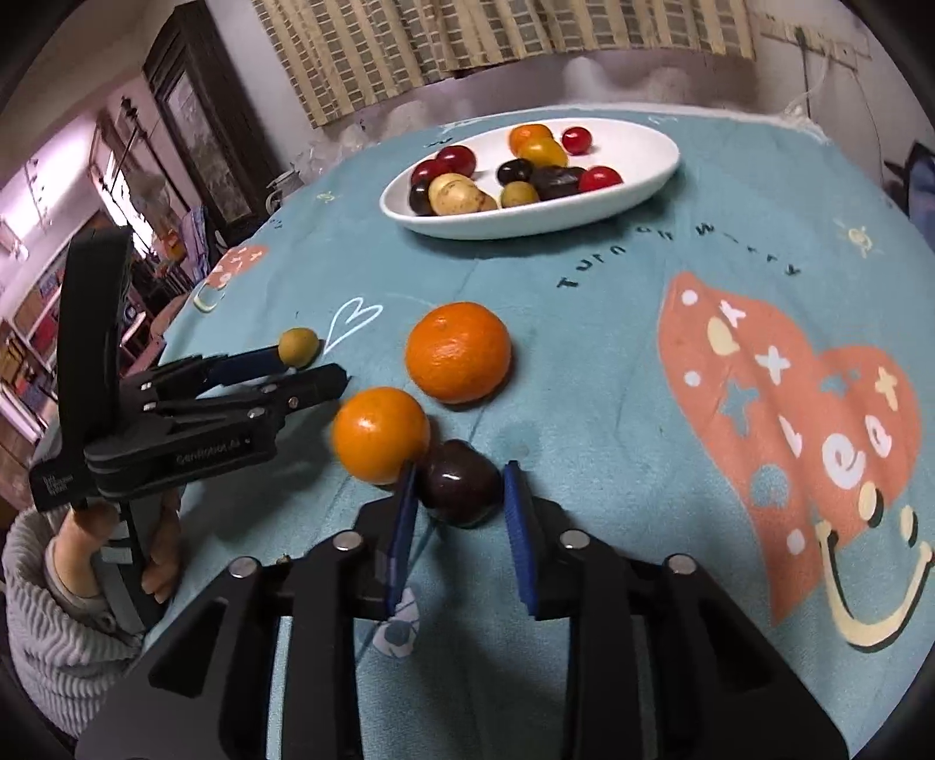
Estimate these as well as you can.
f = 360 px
### What's the depth to the small orange? Measure in centimeters. Number only.
12

### open gripper how much for the small orange? Measure in centimeters. Number only.
4

### Give me the range from the camera to the dark plum. Measure in centimeters. Number only.
11

